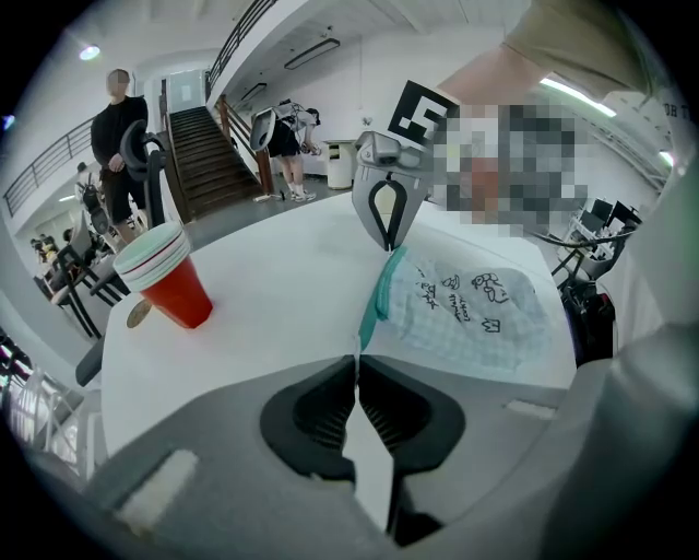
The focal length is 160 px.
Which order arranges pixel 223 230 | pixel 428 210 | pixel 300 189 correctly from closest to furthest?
pixel 428 210 → pixel 223 230 → pixel 300 189

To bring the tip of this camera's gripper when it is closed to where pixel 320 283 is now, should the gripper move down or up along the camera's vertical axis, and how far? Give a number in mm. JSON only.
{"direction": "up", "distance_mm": 43}

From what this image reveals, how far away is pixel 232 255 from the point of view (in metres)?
0.25

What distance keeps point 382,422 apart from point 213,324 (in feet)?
0.61

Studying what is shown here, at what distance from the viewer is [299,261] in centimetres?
23.3

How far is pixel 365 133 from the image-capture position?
144 mm

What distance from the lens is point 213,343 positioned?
0.13 metres

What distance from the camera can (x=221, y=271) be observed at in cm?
21.3

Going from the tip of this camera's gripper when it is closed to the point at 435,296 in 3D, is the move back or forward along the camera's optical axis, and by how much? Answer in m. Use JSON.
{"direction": "forward", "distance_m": 0.049}

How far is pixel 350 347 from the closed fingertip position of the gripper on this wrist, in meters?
0.03

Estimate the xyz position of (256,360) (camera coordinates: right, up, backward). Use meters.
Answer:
(-0.084, -0.075, -0.123)

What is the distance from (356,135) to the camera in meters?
2.16

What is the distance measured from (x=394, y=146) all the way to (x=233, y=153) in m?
3.79

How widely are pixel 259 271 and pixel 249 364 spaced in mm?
134

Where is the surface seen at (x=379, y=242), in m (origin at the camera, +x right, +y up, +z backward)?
(0.037, 0.044, -0.216)

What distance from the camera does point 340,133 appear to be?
230.3cm

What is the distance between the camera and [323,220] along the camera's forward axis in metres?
0.35

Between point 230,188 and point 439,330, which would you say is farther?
point 230,188

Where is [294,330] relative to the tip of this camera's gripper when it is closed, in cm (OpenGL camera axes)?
(-6.3, 0.0, -3.9)

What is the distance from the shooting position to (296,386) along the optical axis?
6.1 centimetres

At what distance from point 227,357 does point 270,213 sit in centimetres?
198.2

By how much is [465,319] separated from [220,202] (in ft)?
10.40

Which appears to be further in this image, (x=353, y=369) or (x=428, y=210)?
(x=428, y=210)

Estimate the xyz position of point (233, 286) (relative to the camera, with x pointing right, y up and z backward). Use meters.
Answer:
(-0.159, -0.015, -0.192)

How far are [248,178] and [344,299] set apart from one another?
344.4 cm

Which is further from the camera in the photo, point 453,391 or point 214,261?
point 214,261

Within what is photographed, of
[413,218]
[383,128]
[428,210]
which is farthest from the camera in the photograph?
[428,210]
